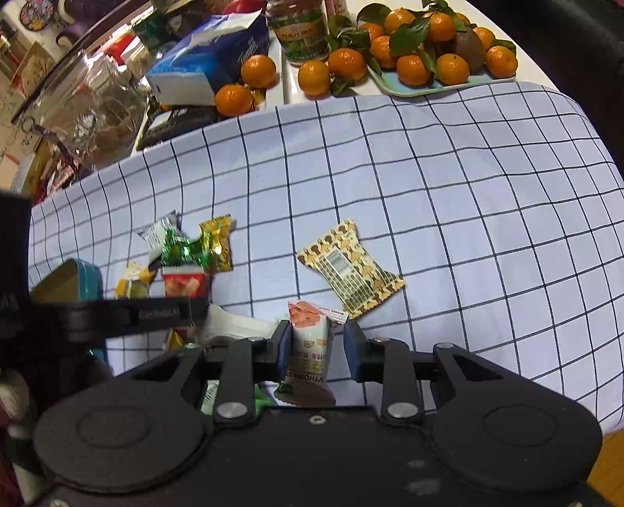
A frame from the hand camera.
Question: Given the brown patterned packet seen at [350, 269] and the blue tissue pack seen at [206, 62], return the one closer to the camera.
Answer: brown patterned packet

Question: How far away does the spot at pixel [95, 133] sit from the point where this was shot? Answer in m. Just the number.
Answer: 0.311

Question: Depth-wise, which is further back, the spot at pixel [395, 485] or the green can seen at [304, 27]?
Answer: green can seen at [304, 27]

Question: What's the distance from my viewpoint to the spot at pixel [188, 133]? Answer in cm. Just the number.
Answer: 27.7

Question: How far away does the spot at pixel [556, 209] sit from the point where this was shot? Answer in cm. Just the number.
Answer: 20.3

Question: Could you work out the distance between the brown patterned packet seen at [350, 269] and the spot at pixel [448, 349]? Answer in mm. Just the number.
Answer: 128

